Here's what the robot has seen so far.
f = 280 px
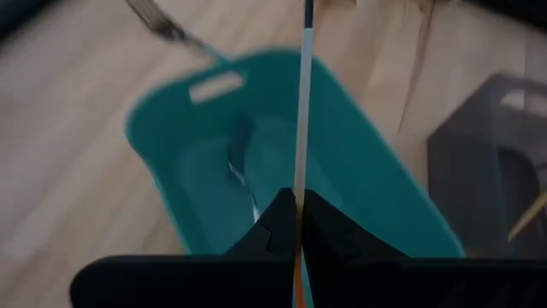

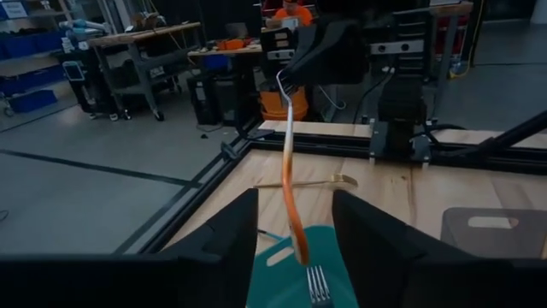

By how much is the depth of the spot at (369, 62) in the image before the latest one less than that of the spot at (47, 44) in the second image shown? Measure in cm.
422.5 centimetres
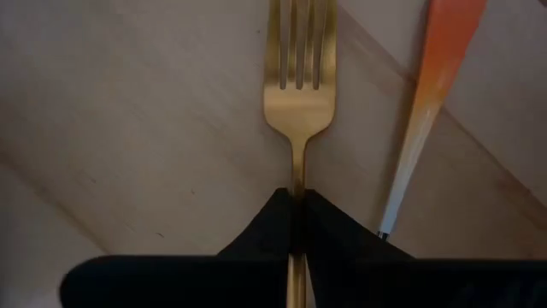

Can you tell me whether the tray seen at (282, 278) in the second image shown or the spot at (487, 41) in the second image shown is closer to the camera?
the tray seen at (282, 278) in the second image shown
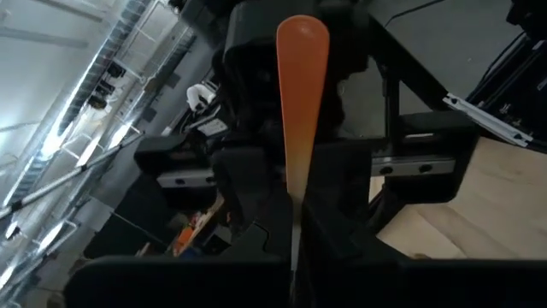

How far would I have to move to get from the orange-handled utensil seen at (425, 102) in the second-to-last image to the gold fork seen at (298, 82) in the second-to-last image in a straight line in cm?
4.7 centimetres
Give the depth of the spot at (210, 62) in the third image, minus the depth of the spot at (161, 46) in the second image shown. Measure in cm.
-360.1 centimetres
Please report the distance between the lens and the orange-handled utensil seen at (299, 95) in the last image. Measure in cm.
8.9 centimetres
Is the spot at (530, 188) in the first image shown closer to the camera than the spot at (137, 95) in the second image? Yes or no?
yes
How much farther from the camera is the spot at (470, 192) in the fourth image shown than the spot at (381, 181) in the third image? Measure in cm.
38.3 centimetres
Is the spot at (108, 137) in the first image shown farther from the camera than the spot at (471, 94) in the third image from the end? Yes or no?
no
